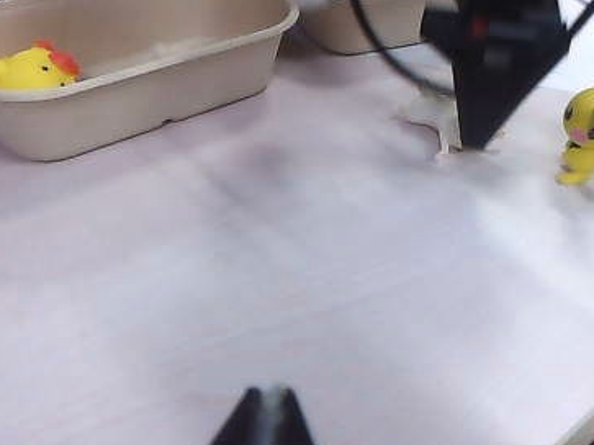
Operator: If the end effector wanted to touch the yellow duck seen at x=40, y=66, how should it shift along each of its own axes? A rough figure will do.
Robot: Left: 14 cm, then down: 8 cm, then forward: 27 cm.
